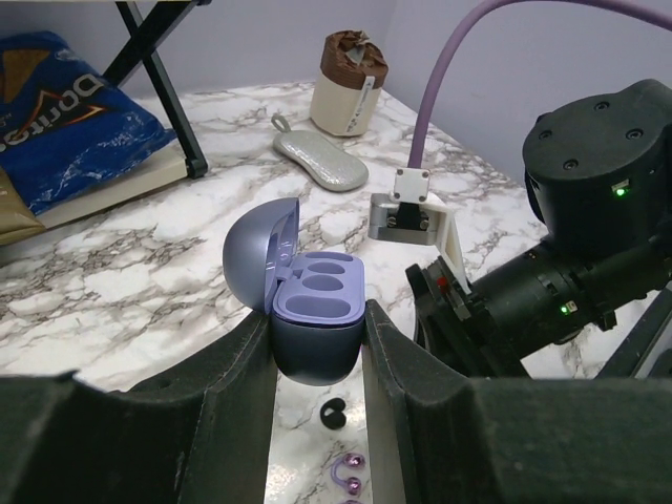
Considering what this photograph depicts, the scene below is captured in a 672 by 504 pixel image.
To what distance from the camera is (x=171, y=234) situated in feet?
1.495

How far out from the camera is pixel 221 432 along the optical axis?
0.075 metres

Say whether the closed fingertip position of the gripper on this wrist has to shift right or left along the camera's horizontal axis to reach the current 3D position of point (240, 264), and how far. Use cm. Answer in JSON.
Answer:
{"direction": "left", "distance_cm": 2.0}

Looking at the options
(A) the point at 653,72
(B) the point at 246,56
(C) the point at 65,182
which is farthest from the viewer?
(B) the point at 246,56

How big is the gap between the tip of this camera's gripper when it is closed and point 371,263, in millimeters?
356

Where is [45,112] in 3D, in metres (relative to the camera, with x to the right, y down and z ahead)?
(-0.317, -0.156, 0.439)

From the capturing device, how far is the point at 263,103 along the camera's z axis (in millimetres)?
725

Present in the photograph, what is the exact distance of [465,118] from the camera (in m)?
0.833

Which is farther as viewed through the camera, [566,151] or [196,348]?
[196,348]

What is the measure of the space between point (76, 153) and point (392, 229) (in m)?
0.346

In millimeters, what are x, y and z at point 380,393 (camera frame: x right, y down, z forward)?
(9, 28, 85)

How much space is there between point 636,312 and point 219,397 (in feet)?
2.161

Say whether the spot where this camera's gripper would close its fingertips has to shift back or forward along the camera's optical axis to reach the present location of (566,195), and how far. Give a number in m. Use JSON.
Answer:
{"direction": "forward", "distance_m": 0.041}

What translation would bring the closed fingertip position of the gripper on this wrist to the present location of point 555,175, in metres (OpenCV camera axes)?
(0.105, -0.056, 0.037)

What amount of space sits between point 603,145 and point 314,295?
0.502 ft

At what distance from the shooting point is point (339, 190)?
582mm

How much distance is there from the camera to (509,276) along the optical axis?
24.1 cm

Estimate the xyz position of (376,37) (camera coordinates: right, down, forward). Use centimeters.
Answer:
(8.2, -47.8, 88.9)

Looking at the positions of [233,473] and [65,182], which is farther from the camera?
[65,182]

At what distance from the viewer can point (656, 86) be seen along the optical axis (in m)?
0.185

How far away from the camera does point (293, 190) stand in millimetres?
566

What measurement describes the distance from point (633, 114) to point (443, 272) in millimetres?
122

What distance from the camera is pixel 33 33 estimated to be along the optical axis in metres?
0.496

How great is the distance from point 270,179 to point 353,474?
15.30 inches

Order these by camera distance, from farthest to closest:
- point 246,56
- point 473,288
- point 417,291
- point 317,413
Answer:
point 246,56, point 317,413, point 417,291, point 473,288

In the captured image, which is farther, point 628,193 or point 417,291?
point 417,291

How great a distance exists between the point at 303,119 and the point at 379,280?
372 millimetres
